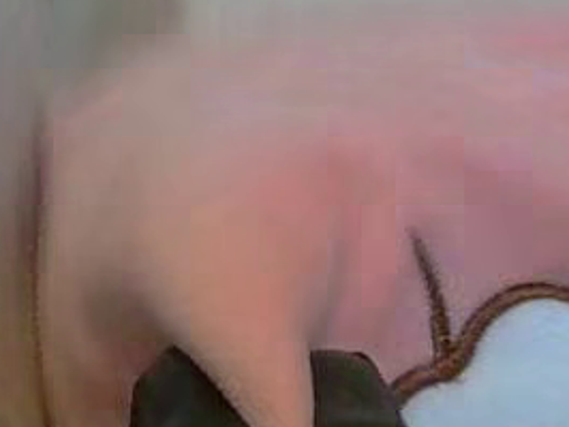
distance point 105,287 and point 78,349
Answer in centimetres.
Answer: 1.3 centimetres
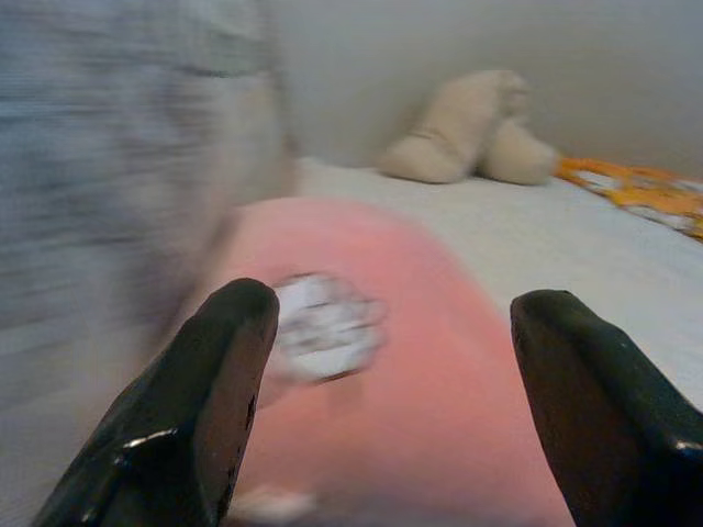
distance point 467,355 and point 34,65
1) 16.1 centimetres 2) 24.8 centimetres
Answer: 2
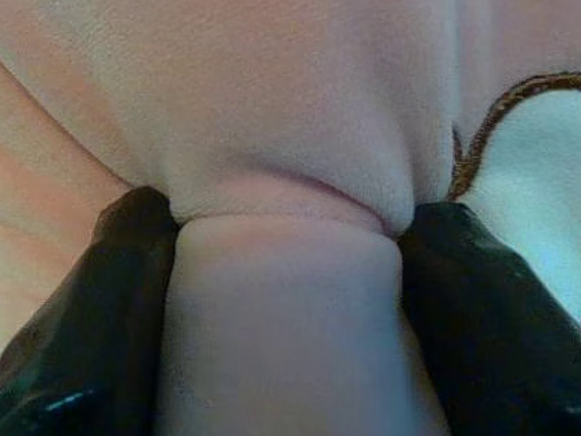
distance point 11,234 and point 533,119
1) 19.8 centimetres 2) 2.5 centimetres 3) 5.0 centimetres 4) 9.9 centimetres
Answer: 4
